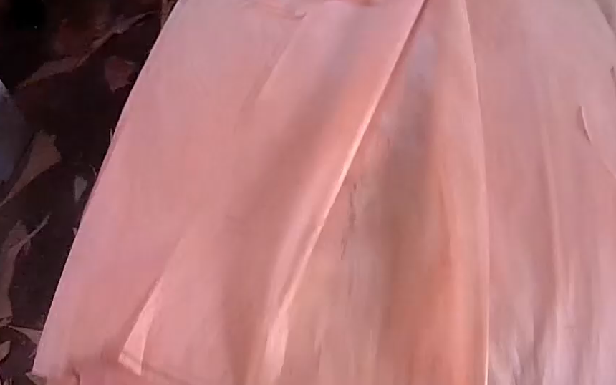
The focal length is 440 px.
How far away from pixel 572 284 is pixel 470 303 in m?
0.273

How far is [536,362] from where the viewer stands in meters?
0.648

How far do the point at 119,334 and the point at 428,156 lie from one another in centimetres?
58.8

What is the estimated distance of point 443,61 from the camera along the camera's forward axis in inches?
34.16

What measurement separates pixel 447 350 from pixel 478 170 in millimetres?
311

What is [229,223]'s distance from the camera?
2.322 feet

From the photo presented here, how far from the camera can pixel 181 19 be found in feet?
3.173

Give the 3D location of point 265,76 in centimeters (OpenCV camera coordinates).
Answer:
(-8.7, -23.8, 87.2)

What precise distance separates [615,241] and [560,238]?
169mm

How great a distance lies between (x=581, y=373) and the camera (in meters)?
0.646

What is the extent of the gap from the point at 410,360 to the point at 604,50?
3.575 feet

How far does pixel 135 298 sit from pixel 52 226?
0.919 metres

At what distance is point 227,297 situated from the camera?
640mm

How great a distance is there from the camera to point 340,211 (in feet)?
2.382

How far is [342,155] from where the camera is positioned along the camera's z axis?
0.768 m

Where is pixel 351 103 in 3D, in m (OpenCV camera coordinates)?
(0.081, -0.171, 0.828)

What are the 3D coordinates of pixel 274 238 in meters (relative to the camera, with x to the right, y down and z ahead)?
(-0.054, 0.073, 0.697)

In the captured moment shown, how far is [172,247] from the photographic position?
67.7 cm
